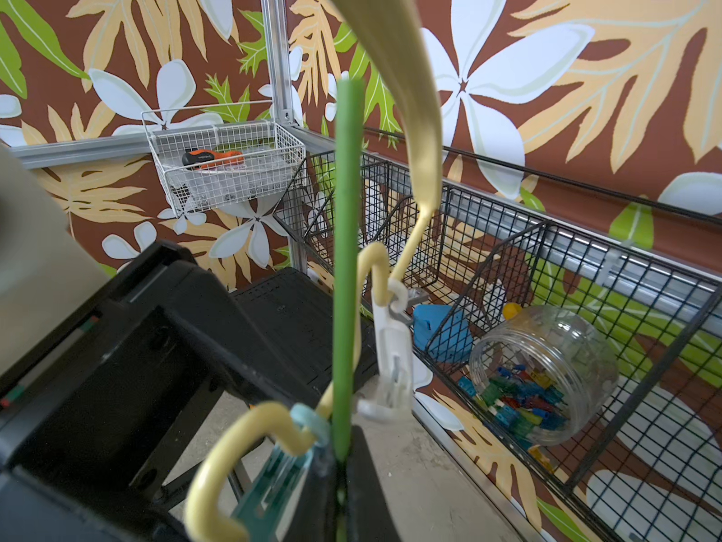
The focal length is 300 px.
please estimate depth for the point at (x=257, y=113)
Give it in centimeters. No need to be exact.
67
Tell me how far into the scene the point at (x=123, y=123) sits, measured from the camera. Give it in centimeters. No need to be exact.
53
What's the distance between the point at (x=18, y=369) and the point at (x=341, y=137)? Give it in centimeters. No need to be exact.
11
